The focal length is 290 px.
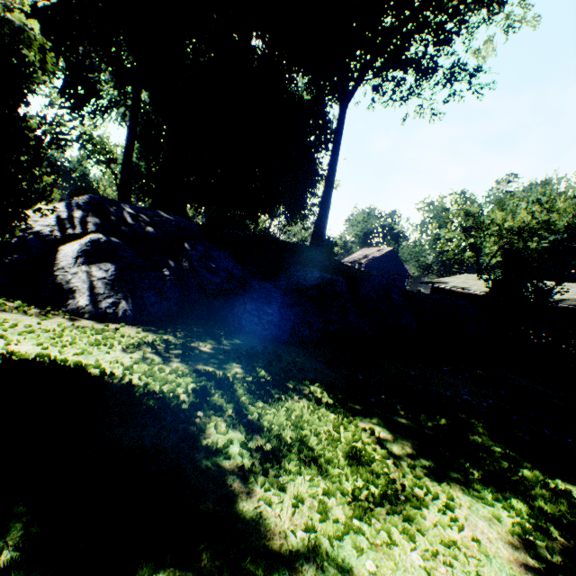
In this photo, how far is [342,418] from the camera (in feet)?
13.9

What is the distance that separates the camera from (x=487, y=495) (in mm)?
3230

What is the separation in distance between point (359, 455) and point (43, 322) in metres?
6.14

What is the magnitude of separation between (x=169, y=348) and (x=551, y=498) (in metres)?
5.93

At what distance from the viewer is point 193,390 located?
411 centimetres

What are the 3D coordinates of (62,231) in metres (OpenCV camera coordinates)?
(-6.15, -1.54, 7.86)

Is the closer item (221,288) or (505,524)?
(505,524)

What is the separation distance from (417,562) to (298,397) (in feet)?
8.57

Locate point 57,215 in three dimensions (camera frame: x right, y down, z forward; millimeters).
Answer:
(-6544, -2054, 8164)

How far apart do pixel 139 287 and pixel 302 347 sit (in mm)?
4463

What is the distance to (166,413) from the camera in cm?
347

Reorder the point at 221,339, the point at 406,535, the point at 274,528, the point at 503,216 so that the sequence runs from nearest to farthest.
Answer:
the point at 274,528, the point at 406,535, the point at 221,339, the point at 503,216

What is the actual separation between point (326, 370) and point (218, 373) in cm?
248

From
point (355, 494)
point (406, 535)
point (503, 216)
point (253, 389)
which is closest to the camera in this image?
point (406, 535)

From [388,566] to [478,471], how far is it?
88.1 inches

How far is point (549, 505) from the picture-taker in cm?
320

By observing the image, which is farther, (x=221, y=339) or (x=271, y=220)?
(x=271, y=220)

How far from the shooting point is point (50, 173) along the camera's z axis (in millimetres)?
4148

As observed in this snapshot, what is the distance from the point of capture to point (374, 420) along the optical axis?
4.45 metres

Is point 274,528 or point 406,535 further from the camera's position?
point 406,535

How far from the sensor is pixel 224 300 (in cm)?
840

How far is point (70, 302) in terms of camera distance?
21.5 feet

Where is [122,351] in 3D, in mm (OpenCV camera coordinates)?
(-2883, 1108, 5027)
